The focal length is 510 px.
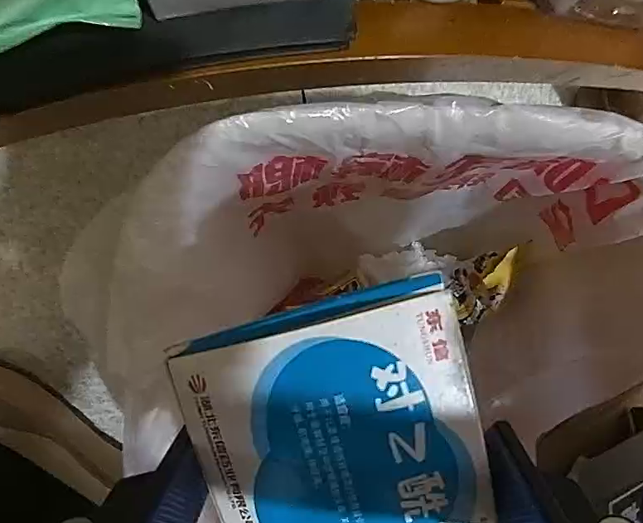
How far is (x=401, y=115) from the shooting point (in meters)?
0.152

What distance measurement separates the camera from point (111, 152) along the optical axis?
1.150ft

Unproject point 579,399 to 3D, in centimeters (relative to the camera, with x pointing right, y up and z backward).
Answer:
(13.3, -7.0, -23.2)

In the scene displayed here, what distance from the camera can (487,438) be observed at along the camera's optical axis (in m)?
0.104

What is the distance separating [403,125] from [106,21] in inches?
4.15

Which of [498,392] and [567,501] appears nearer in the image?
[567,501]

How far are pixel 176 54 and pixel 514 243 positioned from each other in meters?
0.211

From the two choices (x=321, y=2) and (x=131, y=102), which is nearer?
(x=321, y=2)

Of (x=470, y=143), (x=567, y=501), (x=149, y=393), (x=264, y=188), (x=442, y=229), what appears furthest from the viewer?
(x=442, y=229)

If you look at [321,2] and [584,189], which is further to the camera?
[584,189]

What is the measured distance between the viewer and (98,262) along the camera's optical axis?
154mm

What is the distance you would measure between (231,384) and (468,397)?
4.7cm

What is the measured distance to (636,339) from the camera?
0.198 meters

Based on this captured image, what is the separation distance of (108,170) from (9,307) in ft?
0.441

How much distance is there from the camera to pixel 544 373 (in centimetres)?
26.2

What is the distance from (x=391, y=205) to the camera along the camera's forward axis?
0.262 metres

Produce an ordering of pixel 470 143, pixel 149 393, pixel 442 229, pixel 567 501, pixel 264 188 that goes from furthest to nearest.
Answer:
1. pixel 442 229
2. pixel 264 188
3. pixel 470 143
4. pixel 149 393
5. pixel 567 501

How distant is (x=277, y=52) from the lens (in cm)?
18.5

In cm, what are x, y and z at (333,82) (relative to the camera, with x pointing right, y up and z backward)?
(0.5, 8.2, -22.4)

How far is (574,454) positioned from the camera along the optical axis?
127 mm

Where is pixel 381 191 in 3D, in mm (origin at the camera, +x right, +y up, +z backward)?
(28, 33, -239)

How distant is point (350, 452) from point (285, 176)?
0.122m

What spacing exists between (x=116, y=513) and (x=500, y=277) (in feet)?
0.823
